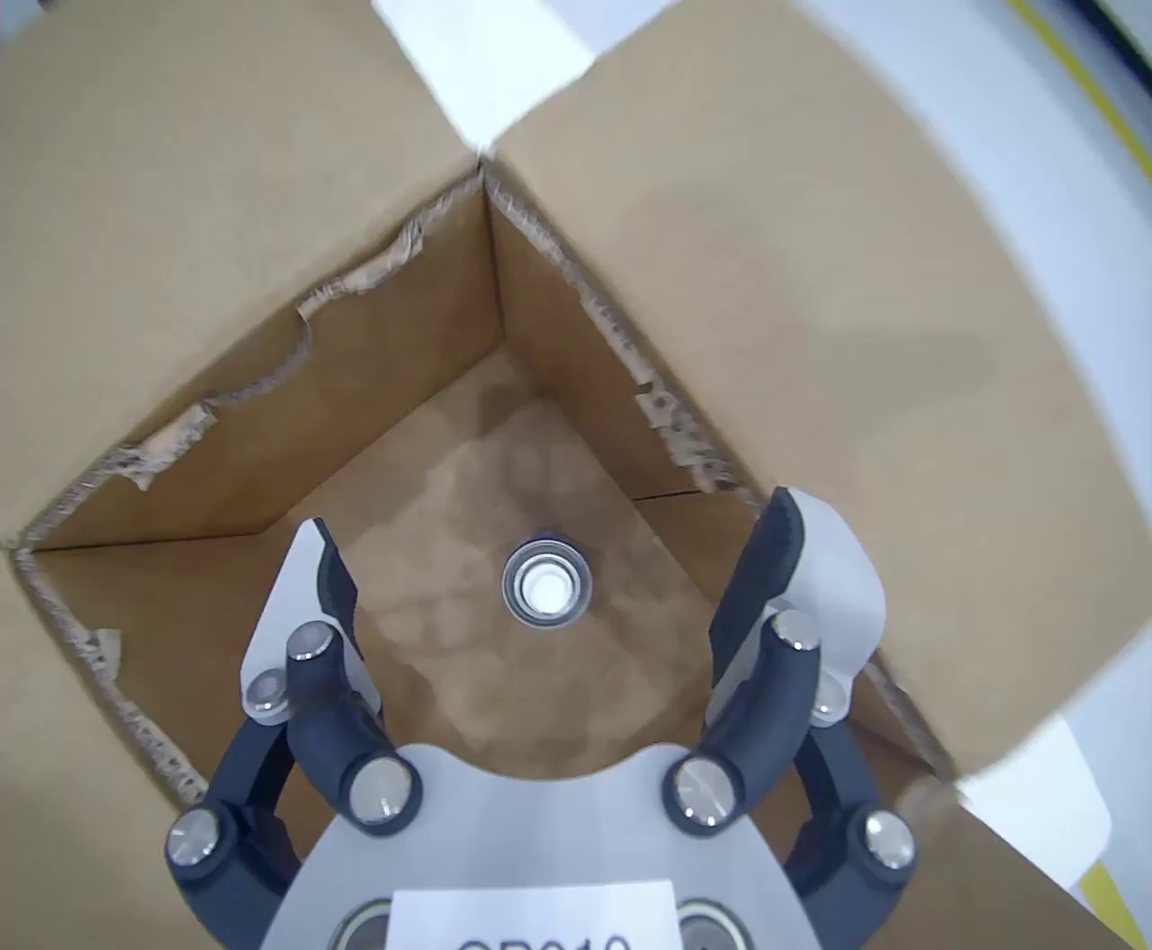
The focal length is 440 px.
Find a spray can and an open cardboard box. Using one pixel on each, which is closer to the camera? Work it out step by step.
Spray can: at (548, 590), depth ≈ 20.0 cm
Open cardboard box: at (271, 224), depth ≈ 14.8 cm
Depths: 14.8 < 20.0
Closer to the camera: open cardboard box
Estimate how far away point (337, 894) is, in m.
0.05
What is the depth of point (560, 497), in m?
0.31
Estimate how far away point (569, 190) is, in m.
0.15
